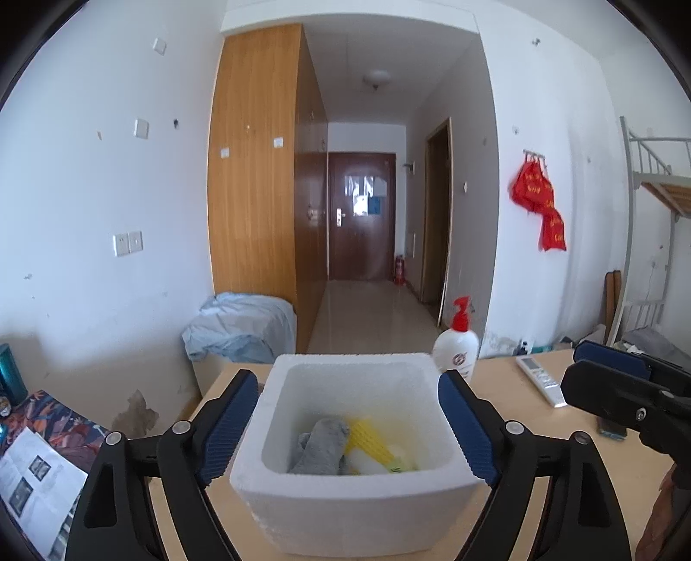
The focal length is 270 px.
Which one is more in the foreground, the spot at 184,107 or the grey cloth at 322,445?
The grey cloth at 322,445.
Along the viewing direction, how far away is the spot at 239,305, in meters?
1.55 metres.
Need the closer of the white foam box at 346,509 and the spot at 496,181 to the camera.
The white foam box at 346,509.
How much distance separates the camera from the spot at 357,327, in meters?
2.53 metres.
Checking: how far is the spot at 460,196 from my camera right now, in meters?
1.95 metres.
